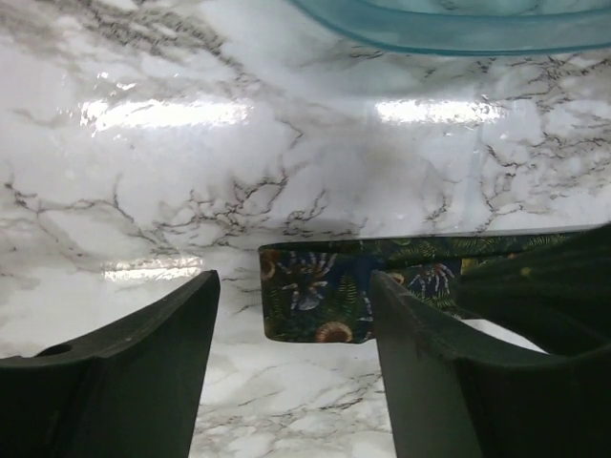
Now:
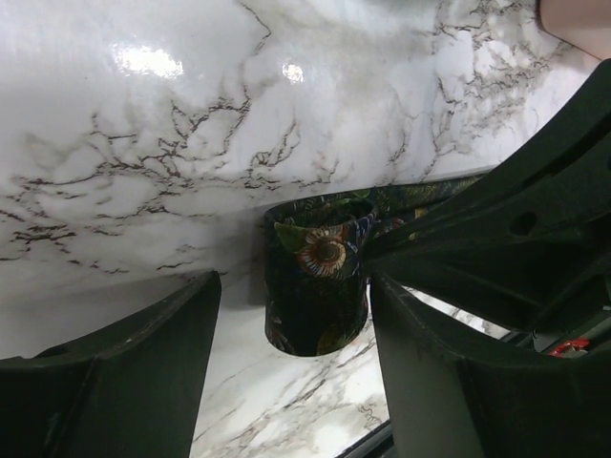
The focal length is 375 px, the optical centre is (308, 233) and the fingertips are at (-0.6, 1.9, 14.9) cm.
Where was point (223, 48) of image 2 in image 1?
[267, 147]
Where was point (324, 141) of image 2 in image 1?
[351, 204]
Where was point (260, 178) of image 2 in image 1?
[295, 229]
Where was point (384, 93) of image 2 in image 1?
[415, 165]
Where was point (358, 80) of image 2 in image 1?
[385, 157]
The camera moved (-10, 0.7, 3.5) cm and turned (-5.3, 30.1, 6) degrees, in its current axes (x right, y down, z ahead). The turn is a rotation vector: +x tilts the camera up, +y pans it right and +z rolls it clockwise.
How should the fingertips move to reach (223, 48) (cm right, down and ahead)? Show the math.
Same point in image 1: (267, 147)
Lens distortion: small
Without the rotation = (267, 147) rotated by (5.3, -30.1, -6) degrees = (12, 101)
Disparity in x = 12 - 223 = -211 px
Pixels from centre = 12 - 308 = -296 px
Depth = (focal length · move right - pixels from centre · move ahead) / disparity = (375 · (-10) - (-296) · 3.5) / (-211) = (-3750 - (-1036)) / (-211) = -2714 / (-211) = 12.9 cm
Right of the camera = (x - centre x) · depth / focal length = (223 - 308) · 12.9 / 375 = -2.9 cm
Down from the camera = (y - centre y) · depth / focal length = (48 - 233) · 12.9 / 375 = -6.4 cm
From the fingertips = (right, down, depth) - fingertips = (-2.9, -6.4, 12.9) - (-0.6, 1.9, 14.9) = (-2.3, -8.3, -2.0) cm
Would the fingertips close on that exact spot? no
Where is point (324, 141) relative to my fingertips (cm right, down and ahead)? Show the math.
Same point in image 1: (351, 204)
Lens distortion: small
Without the rotation = (351, 204) rotated by (5.3, -30.1, -6) degrees = (138, 170)
Disparity in x = 138 - 324 = -186 px
Pixels from centre = 138 - 308 = -170 px
Depth = (focal length · move right - pixels from centre · move ahead) / disparity = (375 · (-10) - (-170) · 3.5) / (-186) = (-3750 - (-595)) / (-186) = -3155 / (-186) = 17.0 cm
Right of the camera = (x - centre x) · depth / focal length = (324 - 308) · 17.0 / 375 = 0.7 cm
Down from the camera = (y - centre y) · depth / focal length = (141 - 233) · 17.0 / 375 = -4.2 cm
From the fingertips = (right, down, depth) - fingertips = (0.7, -4.2, 17.0) - (-0.6, 1.9, 14.9) = (1.3, -6.1, 2.1) cm
Would the fingertips close on that exact spot? no
